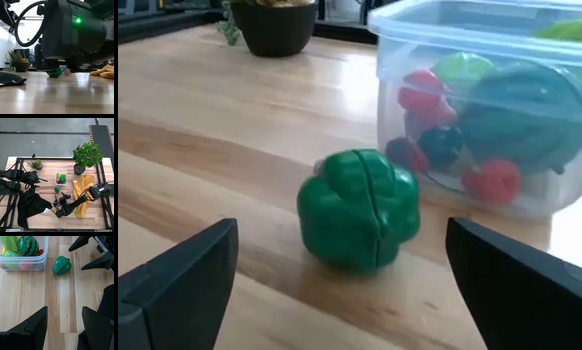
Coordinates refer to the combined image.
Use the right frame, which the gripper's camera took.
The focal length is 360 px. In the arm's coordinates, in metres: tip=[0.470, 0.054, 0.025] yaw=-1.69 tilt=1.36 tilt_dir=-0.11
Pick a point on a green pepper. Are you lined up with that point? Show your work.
Green pepper: pixel (357, 210)
Spot straight below the gripper: (343, 315)
Error right in the picture ≈ 0.005 m
Error up in the picture ≈ 0.016 m
Picture right, in the arm's axes = (cos(yaw), sin(yaw)) = (cos(-1.69), sin(-1.69)) = (-0.119, -0.993)
Picture up, in the arm's axes = (-sin(yaw), cos(yaw)) = (0.993, -0.119)
Move = error right * picture right + error up * picture up = 0.005 * (-0.119, -0.993) + 0.016 * (0.993, -0.119) = (0.015, -0.007) m
New position = tip + move = (0.470, 0.054) + (0.015, -0.007) = (0.485, 0.047) m
Length of the move = sqrt(0.015^2 + (-0.007)^2) = 0.017 m
Lined up (within 0.02 m)? 0.017 < 0.02, so yes
